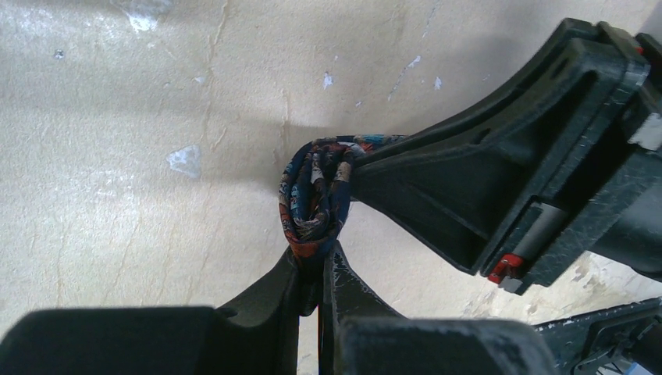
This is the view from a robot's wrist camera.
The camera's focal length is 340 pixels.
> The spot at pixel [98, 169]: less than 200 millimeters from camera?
Yes.
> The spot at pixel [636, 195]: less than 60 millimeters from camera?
No.
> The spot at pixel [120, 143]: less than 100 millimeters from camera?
No.
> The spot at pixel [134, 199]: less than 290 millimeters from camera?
Yes.
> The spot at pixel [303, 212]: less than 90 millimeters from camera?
No.
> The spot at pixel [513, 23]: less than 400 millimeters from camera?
Yes.
